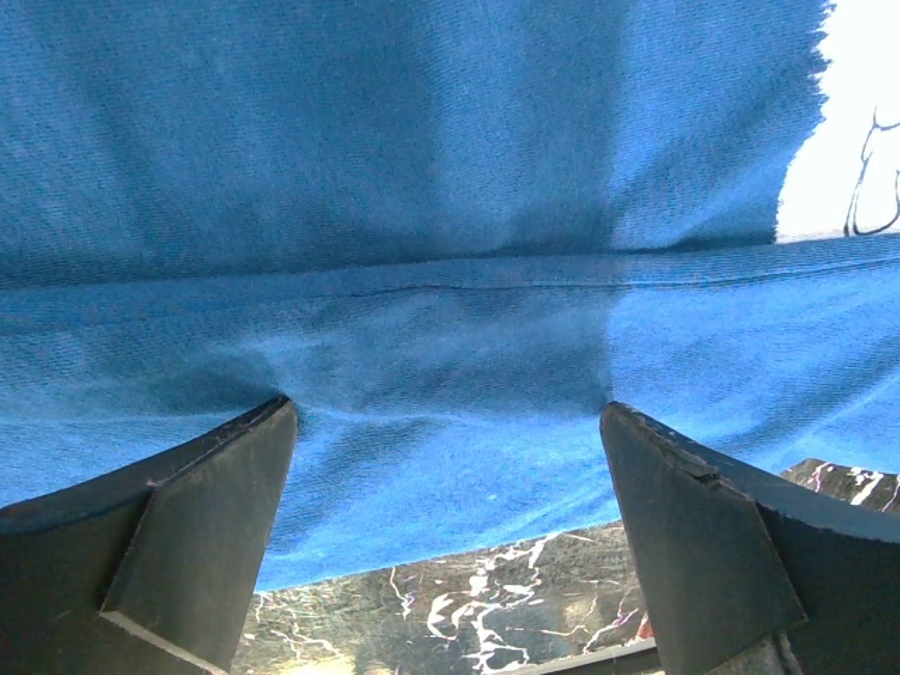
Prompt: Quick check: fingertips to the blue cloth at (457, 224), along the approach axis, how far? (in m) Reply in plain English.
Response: In the gripper's forward direction, the gap from the tips to the blue cloth at (457, 224) measures 0.020 metres.

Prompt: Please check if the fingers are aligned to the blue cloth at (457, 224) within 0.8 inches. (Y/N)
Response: N

